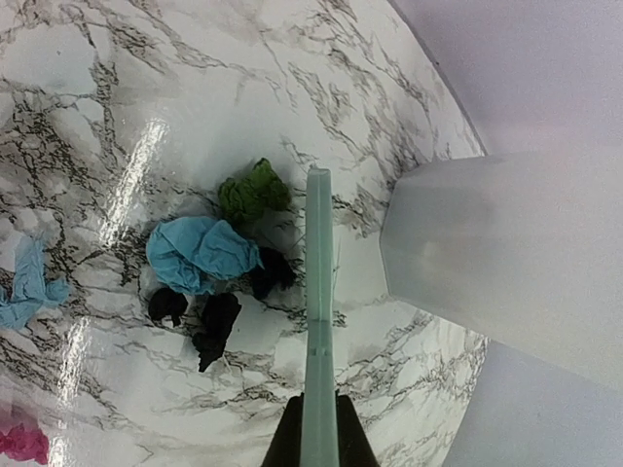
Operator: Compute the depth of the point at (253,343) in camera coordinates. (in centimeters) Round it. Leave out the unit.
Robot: 22
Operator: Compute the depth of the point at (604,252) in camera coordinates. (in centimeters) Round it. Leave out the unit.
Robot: 15
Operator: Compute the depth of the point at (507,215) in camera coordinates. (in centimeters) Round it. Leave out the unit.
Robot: 21
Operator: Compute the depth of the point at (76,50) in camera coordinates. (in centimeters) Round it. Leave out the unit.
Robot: 12
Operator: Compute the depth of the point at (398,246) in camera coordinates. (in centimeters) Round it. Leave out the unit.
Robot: 29
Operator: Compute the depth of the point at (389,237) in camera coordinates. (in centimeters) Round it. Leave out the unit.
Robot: 30
